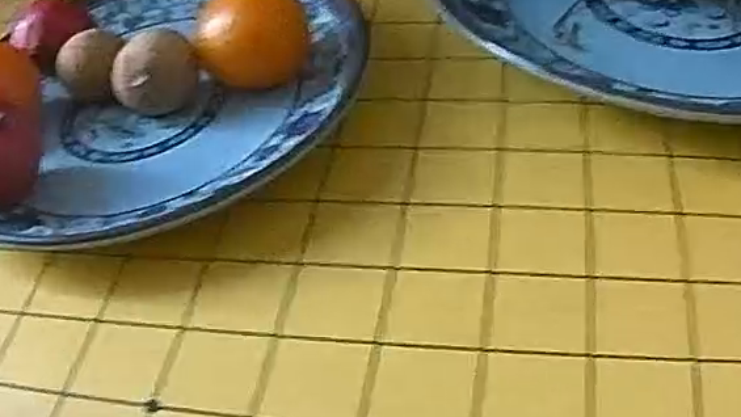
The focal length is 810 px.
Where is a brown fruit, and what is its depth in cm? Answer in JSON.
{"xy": [158, 68], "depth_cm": 23.4}
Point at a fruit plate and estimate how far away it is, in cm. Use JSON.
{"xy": [121, 176], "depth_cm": 23.2}
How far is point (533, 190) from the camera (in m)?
0.202
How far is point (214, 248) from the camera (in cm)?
21.0
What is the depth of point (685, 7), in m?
0.238
